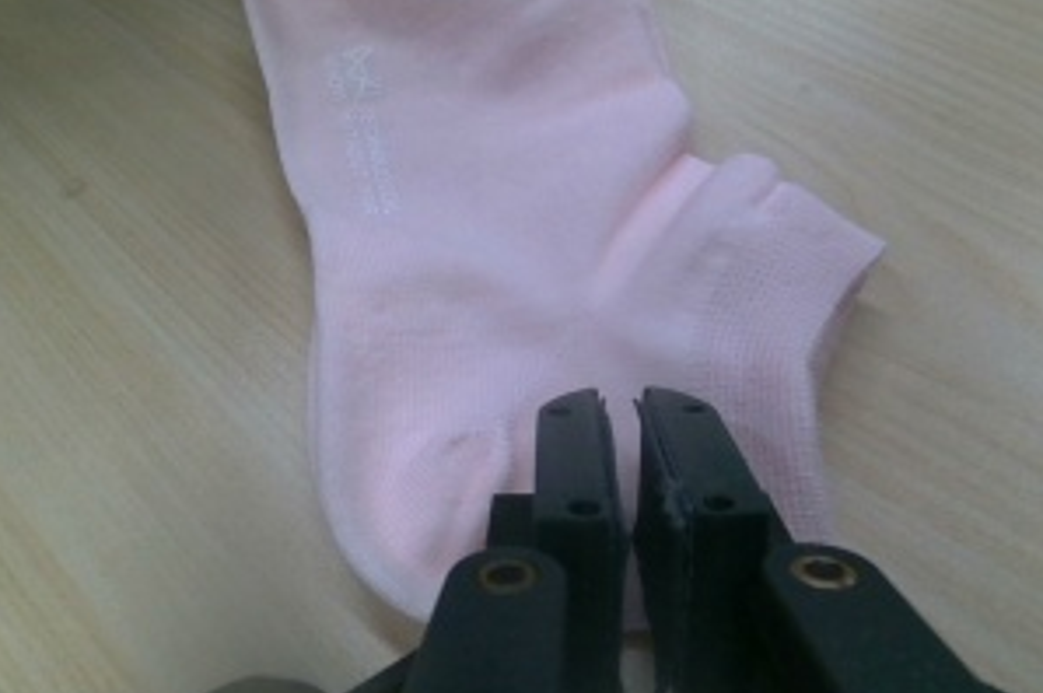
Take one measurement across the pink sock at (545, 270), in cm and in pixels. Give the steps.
True span ~ 8.5 cm
Edge pixels: (317, 305), (850, 225)
Span in pixels = sqrt((850 - 317)**2 + (305 - 225)**2) = 539 px
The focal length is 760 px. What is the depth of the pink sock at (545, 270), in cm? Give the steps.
Depth = focal length * true span / span in pixels = 760 * 8.5 / 539 = 12.0 cm
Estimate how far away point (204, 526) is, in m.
0.119
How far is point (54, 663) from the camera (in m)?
0.109
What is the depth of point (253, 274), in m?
0.147
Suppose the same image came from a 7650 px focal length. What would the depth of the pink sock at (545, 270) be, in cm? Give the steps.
Depth = focal length * true span / span in pixels = 7650 * 8.5 / 539 = 120.6 cm
